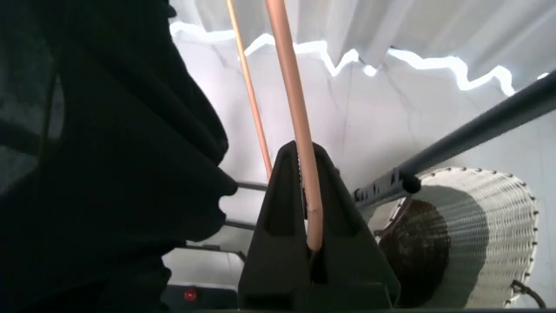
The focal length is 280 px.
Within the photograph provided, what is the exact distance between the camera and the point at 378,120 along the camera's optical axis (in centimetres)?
119.3

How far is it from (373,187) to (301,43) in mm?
952

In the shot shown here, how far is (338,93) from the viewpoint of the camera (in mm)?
1223

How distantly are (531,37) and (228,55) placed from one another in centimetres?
116.3

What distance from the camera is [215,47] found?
128.8 cm

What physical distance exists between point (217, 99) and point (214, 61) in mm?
192

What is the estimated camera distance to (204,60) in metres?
1.272

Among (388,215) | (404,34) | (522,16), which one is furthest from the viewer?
(404,34)

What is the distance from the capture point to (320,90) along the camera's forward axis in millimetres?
1226

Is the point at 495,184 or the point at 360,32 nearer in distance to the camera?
the point at 495,184

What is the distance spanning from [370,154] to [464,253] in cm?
47.8

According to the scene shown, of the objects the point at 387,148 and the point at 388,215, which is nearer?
the point at 388,215

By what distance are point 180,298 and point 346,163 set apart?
2.484ft

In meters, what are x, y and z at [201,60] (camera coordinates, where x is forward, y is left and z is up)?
(1.273, 0.333, 0.426)

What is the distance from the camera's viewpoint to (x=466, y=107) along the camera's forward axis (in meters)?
1.201

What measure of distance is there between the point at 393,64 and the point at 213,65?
2.639ft

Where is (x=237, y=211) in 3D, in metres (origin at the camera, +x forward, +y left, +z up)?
(1.093, 0.145, -0.220)

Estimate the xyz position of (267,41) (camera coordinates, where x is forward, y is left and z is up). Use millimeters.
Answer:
(1281, 35, 516)

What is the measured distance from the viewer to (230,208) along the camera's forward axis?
1094 millimetres

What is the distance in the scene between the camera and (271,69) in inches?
49.66

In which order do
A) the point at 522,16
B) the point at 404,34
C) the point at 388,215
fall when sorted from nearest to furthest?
the point at 388,215
the point at 522,16
the point at 404,34

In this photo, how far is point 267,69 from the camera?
4.137 ft

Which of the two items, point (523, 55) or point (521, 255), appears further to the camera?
point (523, 55)
